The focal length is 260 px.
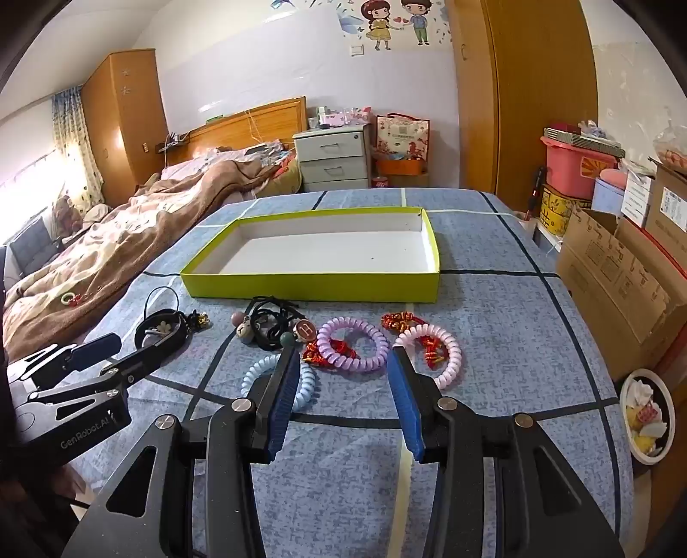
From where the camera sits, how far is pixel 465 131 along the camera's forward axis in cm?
127.4

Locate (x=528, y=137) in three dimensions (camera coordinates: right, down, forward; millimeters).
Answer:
(761, -615, 741)

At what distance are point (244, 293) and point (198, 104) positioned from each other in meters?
2.402

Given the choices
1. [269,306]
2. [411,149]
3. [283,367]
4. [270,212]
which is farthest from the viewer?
[411,149]

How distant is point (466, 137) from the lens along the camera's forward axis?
4.150 ft

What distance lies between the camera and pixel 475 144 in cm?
110.2

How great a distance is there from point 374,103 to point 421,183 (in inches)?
25.90

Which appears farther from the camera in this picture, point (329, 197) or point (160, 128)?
point (160, 128)

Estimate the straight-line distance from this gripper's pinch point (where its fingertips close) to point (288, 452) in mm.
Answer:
73

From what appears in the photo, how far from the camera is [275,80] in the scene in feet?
4.819

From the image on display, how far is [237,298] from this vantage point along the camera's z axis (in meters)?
0.269

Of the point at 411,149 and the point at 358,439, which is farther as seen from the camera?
the point at 411,149

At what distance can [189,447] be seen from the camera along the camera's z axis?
6.1 centimetres

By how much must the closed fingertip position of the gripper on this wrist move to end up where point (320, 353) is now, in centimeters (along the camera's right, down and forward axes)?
(-1.7, 1.0, 5.5)

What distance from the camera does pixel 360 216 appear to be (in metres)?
0.344

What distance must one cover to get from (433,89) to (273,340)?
1.886 meters

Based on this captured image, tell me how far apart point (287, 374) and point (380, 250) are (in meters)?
0.234

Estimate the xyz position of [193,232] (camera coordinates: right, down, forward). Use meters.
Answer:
(-0.293, -0.110, 0.458)

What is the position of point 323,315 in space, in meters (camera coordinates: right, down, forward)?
(-0.016, 0.025, 0.235)

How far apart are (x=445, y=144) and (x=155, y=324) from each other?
6.254ft

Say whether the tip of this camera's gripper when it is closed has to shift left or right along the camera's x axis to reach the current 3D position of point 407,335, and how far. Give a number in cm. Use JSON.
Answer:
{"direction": "right", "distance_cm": 4.8}

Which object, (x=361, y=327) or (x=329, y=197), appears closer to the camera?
(x=361, y=327)

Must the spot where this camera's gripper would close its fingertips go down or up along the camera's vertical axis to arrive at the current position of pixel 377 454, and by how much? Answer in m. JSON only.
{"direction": "down", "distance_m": 0.061}

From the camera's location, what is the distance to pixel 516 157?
81.7cm

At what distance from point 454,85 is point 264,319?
191.0 cm

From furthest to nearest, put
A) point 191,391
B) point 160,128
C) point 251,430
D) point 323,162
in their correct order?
point 160,128
point 323,162
point 191,391
point 251,430

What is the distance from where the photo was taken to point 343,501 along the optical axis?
11.0cm
